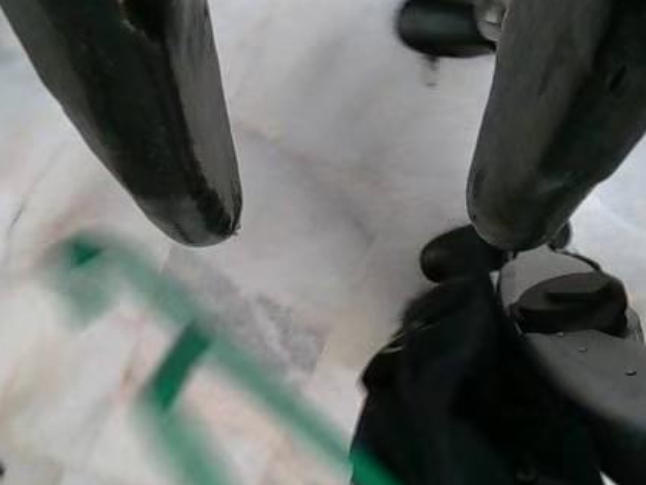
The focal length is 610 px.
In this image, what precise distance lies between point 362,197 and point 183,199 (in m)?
0.665

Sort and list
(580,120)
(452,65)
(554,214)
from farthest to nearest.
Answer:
(452,65)
(554,214)
(580,120)

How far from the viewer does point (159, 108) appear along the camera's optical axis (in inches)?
2.54

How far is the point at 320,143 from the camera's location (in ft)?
2.366

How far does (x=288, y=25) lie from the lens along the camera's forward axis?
690 mm

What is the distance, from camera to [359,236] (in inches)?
29.69

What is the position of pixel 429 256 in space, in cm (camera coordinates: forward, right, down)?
(74.0, 12.7, 1.7)

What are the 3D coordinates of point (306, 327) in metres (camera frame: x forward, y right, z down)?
(0.793, -0.023, 0.111)

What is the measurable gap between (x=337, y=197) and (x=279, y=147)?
0.300 feet

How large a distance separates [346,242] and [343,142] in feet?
0.399

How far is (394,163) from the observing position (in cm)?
72.8

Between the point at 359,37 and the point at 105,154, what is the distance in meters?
0.662

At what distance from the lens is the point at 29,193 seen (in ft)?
2.441

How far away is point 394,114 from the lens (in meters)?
0.713

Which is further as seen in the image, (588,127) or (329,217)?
(329,217)

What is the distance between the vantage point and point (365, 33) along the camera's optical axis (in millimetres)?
693

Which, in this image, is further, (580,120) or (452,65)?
(452,65)
